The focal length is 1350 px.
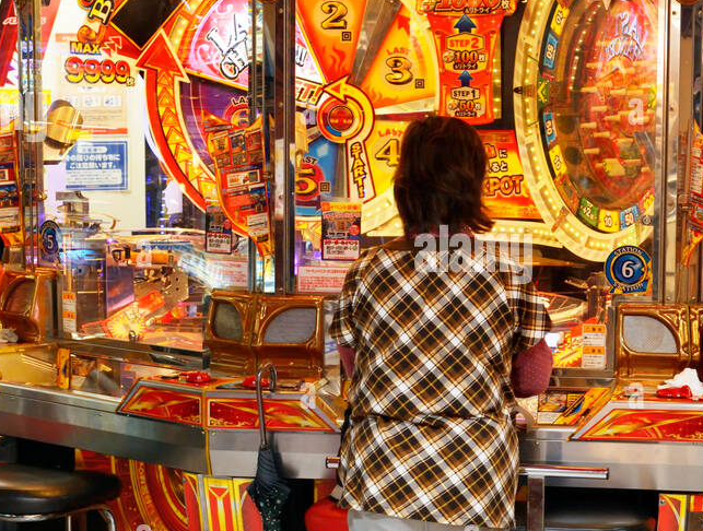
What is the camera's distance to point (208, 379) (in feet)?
11.9

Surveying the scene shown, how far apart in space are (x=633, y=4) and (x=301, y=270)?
124cm

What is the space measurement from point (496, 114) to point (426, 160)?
102 centimetres

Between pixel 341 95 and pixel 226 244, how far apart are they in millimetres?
569

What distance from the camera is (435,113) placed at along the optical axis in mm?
4087

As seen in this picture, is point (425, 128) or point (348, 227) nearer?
point (425, 128)

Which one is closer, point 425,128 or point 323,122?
point 425,128

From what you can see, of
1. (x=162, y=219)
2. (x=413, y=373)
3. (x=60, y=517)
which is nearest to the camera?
(x=413, y=373)

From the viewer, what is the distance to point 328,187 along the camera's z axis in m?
4.07

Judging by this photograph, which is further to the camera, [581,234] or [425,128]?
[581,234]

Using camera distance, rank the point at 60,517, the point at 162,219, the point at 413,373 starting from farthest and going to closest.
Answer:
the point at 162,219 → the point at 60,517 → the point at 413,373

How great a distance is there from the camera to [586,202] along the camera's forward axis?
392 centimetres

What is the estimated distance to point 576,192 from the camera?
3.93m

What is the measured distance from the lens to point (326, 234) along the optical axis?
4.07m

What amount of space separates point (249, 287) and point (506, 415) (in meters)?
1.27

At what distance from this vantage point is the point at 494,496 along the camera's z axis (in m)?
2.95

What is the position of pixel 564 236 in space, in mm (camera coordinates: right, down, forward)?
(627, -86, 3936)

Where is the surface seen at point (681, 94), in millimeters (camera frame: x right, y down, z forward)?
(935, -486, 3771)

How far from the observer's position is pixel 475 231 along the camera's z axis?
3042 millimetres

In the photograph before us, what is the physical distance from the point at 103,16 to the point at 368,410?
1.91 meters

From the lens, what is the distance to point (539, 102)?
3959mm

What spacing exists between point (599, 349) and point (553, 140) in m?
0.63

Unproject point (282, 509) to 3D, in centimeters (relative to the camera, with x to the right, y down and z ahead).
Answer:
(-17, 62, 344)
